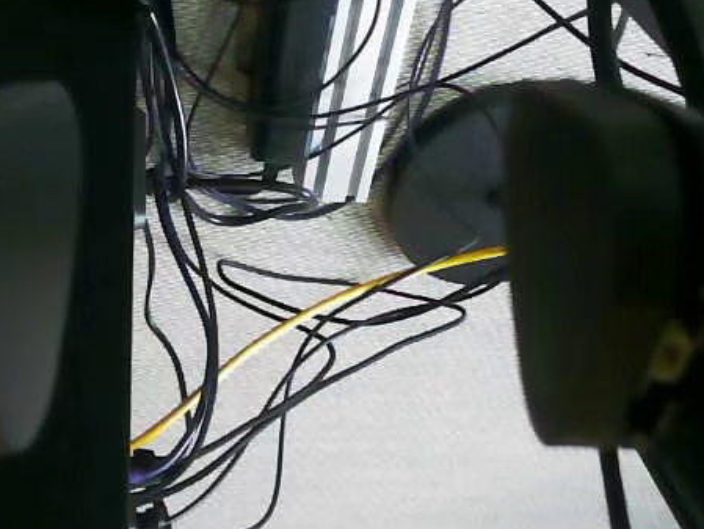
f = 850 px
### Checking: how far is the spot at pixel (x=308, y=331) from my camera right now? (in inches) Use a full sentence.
The spot at pixel (x=308, y=331) is at a depth of 36.8 in.

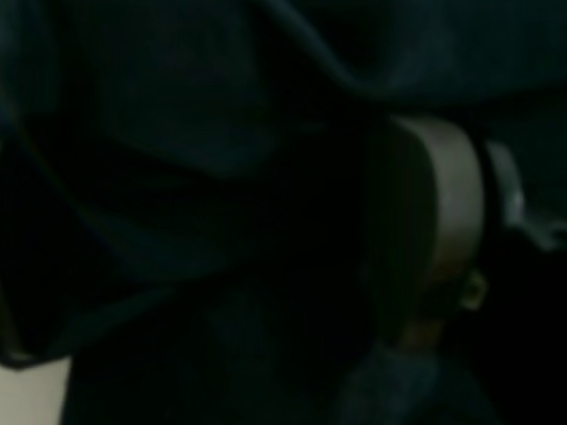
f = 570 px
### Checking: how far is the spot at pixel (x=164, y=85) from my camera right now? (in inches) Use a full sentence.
The spot at pixel (x=164, y=85) is at a depth of 4.2 in.

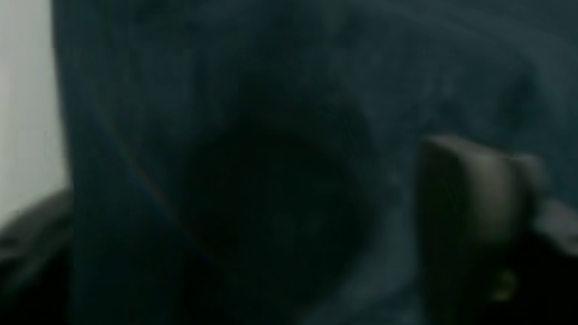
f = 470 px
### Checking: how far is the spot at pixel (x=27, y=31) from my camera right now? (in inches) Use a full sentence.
The spot at pixel (x=27, y=31) is at a depth of 5.4 in.

